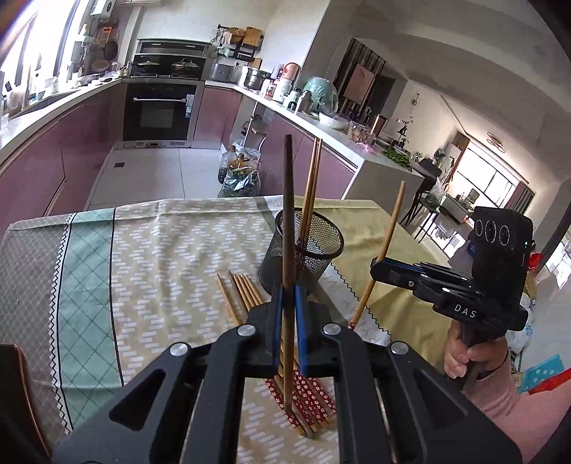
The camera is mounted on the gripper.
Which lies at the greater depth: the spot at pixel (372, 134) or the patterned tablecloth at (160, 250)? Reply in plain English.
=> the spot at pixel (372, 134)
What's the straight distance from the patterned tablecloth at (160, 250) over to the spot at pixel (177, 175)? Round it. Reply in plain English.
=> 1.7 metres
Please tell me the depth of the spot at pixel (177, 175) as seen from the camera. Round it. Reply in plain English.
=> Looks like 1.7 metres.
Is it more than 3.9 metres from the camera to the spot at pixel (214, 140)? Write 1 for yes and 0 for no.
=> 0
How much more distant from the viewpoint is the spot at pixel (208, 57) than the spot at pixel (206, 264)? Round it. Reply in plain English.
=> I'd say 1.6 metres.
What's the extra depth of the spot at pixel (306, 87) beyond the spot at pixel (363, 231)? Round it. Reply in plain English.
=> The gap is 1.1 metres.
Estimate the distance that separates the spot at pixel (363, 231) and the spot at pixel (206, 264). Round it. Reply in plain English.
=> Best guess: 0.4 metres.
